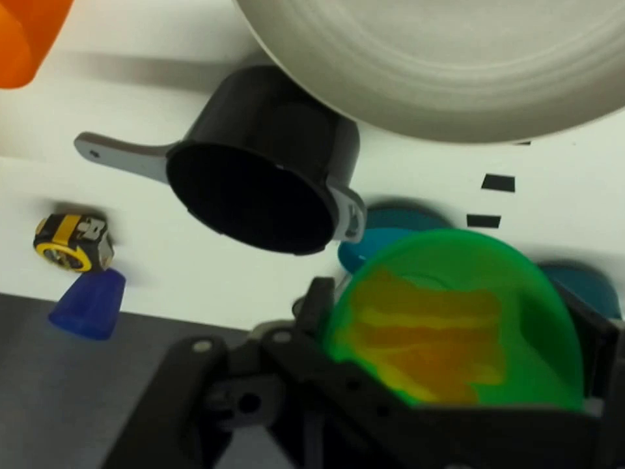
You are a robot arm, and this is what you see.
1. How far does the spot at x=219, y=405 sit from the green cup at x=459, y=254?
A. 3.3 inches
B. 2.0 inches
A
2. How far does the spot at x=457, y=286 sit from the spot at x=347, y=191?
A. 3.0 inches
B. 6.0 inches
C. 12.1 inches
B
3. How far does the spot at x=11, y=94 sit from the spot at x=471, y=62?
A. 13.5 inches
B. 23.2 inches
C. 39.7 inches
A
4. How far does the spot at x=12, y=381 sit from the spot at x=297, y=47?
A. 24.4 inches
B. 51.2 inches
B
